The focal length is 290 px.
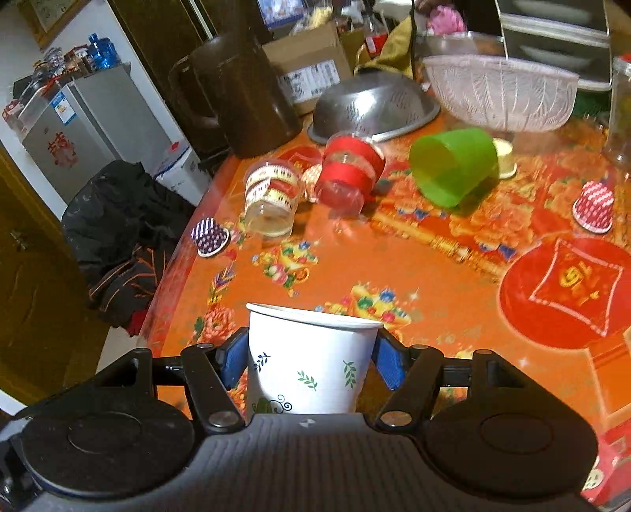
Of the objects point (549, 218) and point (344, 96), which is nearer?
point (549, 218)

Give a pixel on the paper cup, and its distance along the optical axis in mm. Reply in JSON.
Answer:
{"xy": [311, 366], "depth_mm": 103}

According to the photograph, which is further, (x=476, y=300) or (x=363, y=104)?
(x=363, y=104)

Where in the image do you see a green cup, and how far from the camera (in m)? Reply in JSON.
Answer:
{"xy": [453, 169], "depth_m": 0.230}

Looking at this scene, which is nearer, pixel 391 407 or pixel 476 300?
pixel 391 407

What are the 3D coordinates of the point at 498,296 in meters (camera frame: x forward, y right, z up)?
(0.192, 0.143, -0.025)

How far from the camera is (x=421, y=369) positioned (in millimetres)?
79

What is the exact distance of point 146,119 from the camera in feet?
4.33

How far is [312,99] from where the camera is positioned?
1.903ft

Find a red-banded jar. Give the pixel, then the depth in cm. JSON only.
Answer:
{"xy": [349, 175], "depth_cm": 27.1}

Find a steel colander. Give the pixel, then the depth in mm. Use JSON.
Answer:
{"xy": [373, 106], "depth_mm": 397}

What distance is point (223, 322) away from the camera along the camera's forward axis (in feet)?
0.91

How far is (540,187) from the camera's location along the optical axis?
0.782 ft

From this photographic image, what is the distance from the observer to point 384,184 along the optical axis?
33.0 centimetres

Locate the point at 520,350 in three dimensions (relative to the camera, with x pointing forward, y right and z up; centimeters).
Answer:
(15.9, 14.4, -6.0)

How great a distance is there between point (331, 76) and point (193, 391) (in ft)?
2.13

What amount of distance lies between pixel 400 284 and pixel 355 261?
1.99 inches

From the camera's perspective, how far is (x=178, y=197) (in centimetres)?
100.4

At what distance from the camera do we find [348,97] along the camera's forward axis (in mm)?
411

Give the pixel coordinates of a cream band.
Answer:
[270, 201]

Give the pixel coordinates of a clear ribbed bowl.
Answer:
(501,92)

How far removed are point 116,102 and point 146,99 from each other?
1.002 feet

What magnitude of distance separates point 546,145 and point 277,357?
41.4 centimetres
